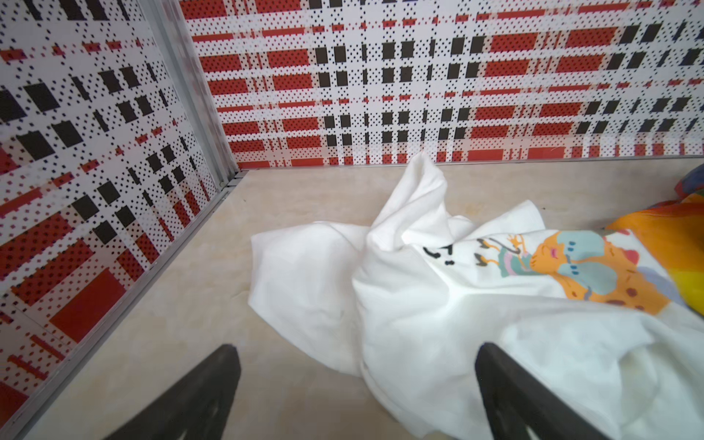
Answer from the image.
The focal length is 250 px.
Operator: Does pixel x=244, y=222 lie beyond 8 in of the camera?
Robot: yes
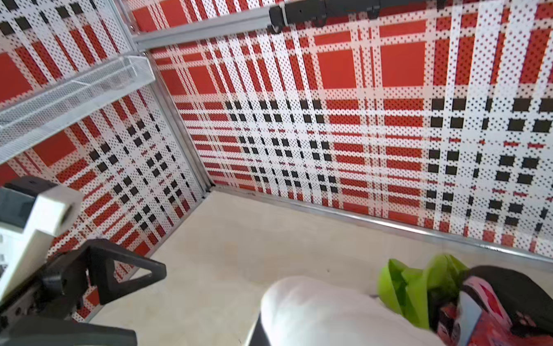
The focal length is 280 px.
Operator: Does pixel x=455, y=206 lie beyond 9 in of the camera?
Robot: yes
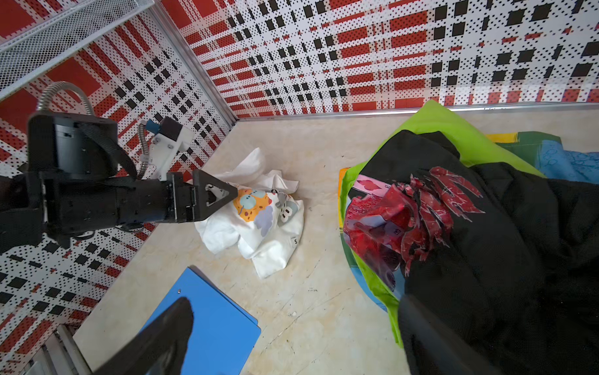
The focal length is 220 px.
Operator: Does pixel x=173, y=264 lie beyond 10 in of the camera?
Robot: yes
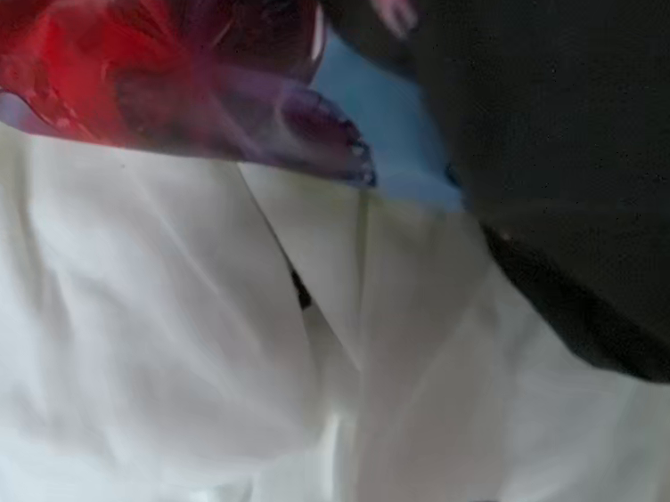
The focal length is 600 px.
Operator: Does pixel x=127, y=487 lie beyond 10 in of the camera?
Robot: no
